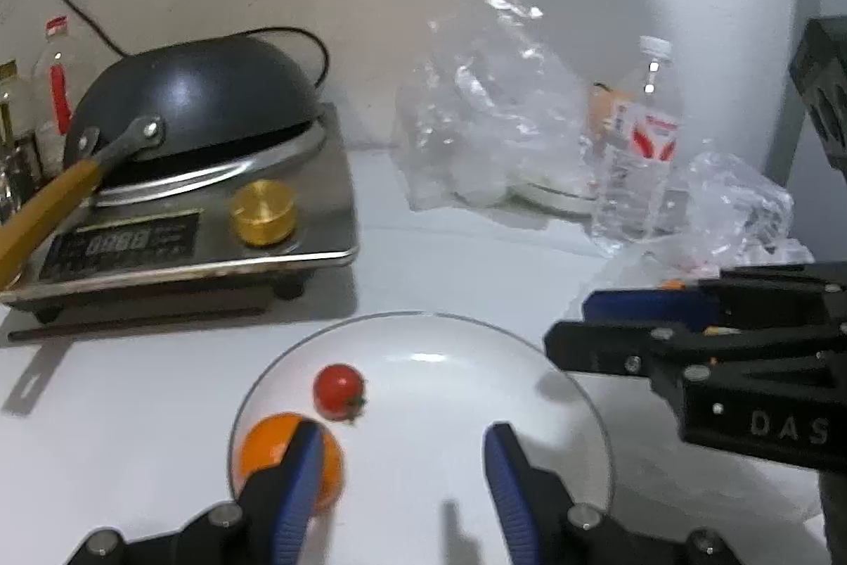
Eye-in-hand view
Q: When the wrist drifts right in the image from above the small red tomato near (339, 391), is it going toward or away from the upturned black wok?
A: away from
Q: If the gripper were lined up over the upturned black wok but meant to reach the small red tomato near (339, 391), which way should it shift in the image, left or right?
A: right
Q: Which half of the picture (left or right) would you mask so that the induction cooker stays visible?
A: right
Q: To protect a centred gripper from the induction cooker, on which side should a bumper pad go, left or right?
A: left
